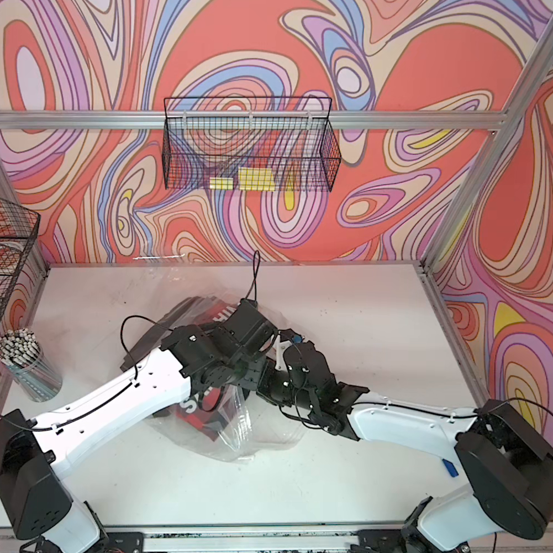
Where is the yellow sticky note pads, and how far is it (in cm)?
(249, 180), 84.7 cm
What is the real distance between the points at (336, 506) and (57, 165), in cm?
101.9
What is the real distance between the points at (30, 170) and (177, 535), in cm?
91.0
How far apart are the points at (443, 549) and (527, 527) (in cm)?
22.5
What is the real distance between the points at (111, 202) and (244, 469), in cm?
75.7
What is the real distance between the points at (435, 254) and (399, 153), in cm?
37.2
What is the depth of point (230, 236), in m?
1.205
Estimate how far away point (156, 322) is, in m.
1.017
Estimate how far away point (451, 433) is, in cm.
48.7
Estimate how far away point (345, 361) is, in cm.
102.2
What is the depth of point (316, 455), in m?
0.870
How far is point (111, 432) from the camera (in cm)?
45.5
